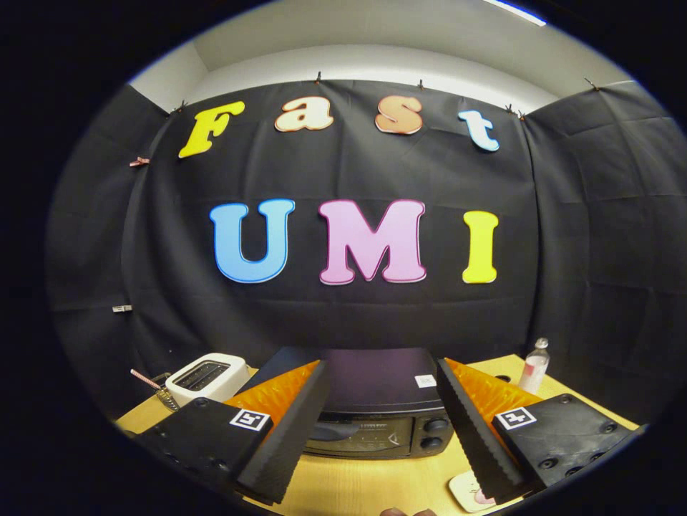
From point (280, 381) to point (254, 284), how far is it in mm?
711

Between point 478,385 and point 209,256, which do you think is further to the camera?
point 209,256

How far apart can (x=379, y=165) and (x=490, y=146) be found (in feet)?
1.819

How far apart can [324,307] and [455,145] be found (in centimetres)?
89.9

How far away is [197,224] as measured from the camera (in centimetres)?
77.6

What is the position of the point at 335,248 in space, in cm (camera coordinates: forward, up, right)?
(77.4, 3.7, -2.6)

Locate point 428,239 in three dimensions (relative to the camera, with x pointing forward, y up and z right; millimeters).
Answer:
(779, 75, 293)

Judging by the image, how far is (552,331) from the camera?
2.208 ft

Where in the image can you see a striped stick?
[146,379]

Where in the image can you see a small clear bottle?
(534, 365)

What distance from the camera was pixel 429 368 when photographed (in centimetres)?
33.4

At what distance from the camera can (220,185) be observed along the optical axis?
2.566 ft

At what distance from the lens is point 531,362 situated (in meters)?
0.358

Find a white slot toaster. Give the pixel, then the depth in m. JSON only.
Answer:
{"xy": [207, 376], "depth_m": 0.354}

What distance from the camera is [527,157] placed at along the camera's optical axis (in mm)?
792

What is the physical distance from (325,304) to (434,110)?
1.040 meters

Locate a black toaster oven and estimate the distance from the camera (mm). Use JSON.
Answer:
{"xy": [376, 412], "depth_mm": 234}

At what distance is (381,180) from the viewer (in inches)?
30.79

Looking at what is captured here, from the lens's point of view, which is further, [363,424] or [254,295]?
[254,295]

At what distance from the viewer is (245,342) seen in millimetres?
764

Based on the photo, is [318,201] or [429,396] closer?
[429,396]
